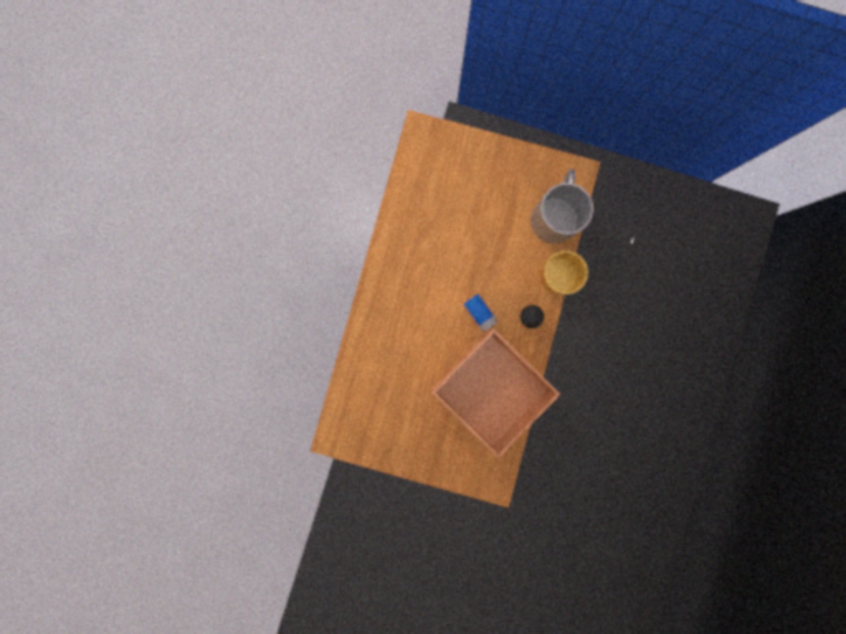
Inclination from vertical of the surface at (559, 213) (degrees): 90
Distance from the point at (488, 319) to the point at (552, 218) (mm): 224
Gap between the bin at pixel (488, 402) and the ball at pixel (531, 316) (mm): 48
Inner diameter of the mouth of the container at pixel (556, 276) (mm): 68
